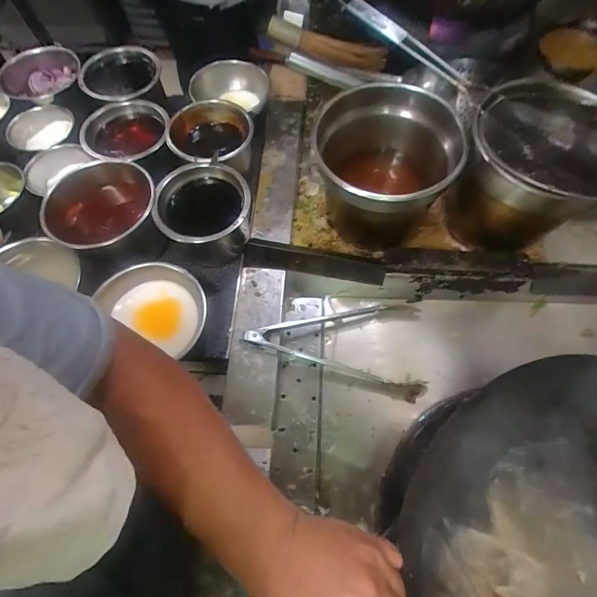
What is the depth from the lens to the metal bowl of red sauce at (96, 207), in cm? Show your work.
Edges: (40, 206), (152, 206)
Physical size across the line of sight ≈ 19.2 cm
Size in pixels = 152 − 40 = 112 px
Focal length ≈ 370 px
Distance from the camera = focal length × physical size ÷ size in pixels = 370 × 19.2 ÷ 112 = 63.4 cm
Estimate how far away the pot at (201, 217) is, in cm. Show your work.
Edges: (151, 211), (250, 211)
Physical size across the line of sight ≈ 17.2 cm
Size in pixels = 250 − 151 = 99 px
Distance from the camera = focal length × physical size ÷ size in pixels = 370 × 17.2 ÷ 99 = 64.3 cm
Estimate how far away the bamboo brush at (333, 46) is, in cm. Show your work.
Edges: (267, 29), (384, 64)
Physical size across the line of sight ≈ 29.3 cm
Size in pixels = √((384 − 267)² + (64 − 29)²) = 122 px
Distance from the camera = focal length × physical size ÷ size in pixels = 370 × 29.3 ÷ 122 = 88.9 cm
